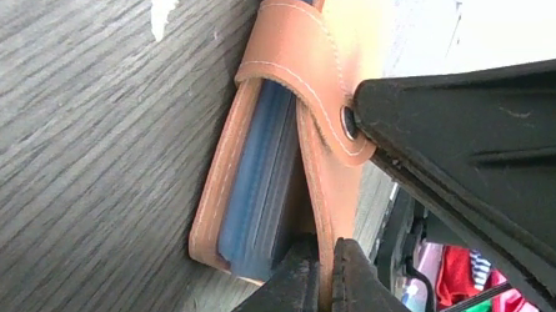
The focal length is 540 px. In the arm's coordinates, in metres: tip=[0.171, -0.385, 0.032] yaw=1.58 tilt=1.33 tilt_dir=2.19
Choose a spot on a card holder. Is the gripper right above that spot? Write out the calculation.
Card holder: pixel (319, 41)
Going straight down, the gripper lands at: (323, 246)
Offset right in the image: about -0.005 m
Offset up in the image: about 0.055 m
Image right, in the arm's axes = (cos(yaw), sin(yaw)) = (cos(1.58), sin(1.58)) = (-0.009, 1.000)
Image up, in the arm's axes = (-sin(yaw), cos(yaw)) = (-1.000, -0.009)
Move = offset right * image right + offset up * image up = -0.005 * (-0.009, 1.000) + 0.055 * (-1.000, -0.009) = (-0.055, -0.005) m
Goal = tip + move = (0.171, -0.385) + (-0.055, -0.005) = (0.116, -0.390) m
Distance to move = sqrt((-0.055)^2 + (-0.005)^2) = 0.055 m
Lined up (within 0.02 m)? 0.055 >= 0.02, so no
